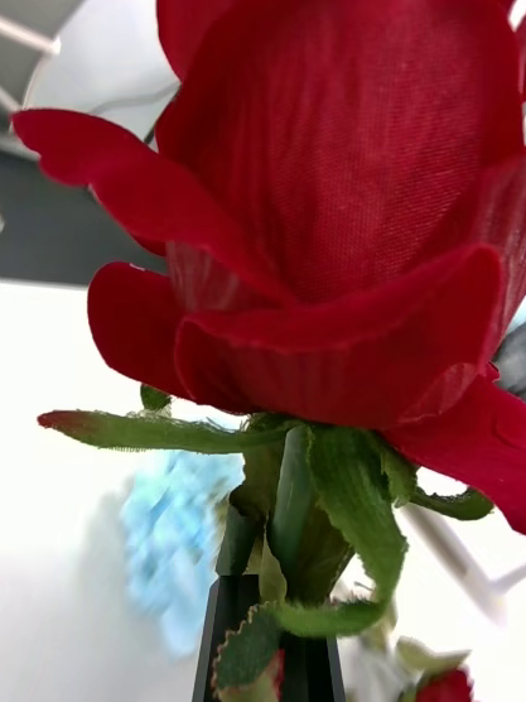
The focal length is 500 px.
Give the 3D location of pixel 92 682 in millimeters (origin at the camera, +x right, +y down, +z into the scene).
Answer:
(-108, 211, 316)

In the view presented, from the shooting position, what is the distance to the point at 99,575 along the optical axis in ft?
1.196

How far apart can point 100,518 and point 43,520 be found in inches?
1.78

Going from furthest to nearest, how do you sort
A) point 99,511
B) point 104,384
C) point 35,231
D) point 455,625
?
1. point 35,231
2. point 455,625
3. point 104,384
4. point 99,511

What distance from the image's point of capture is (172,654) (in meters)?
0.361

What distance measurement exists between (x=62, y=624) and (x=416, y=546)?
51.6cm

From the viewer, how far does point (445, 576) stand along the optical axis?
69.5 centimetres

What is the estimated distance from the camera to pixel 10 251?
1.657 m

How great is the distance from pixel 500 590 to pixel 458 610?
0.082 metres

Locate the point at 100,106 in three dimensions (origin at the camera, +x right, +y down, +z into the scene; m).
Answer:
(-0.677, -1.019, 2.043)

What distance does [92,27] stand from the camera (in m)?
1.773

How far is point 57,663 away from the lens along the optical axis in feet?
1.018

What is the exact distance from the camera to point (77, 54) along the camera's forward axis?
5.969 ft

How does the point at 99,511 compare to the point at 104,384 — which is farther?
the point at 104,384

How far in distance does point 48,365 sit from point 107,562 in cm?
18.9

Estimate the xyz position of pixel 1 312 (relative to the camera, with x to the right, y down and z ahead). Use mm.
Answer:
(-244, -36, 465)

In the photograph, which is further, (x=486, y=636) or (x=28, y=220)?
(x=28, y=220)

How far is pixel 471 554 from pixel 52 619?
0.601m

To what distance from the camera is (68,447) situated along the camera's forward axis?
1.374ft

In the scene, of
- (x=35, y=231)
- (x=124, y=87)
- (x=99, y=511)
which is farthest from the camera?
(x=124, y=87)

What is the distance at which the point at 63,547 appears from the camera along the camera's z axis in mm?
361

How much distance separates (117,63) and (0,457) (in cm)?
202.3

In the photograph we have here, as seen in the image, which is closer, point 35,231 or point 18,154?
point 35,231
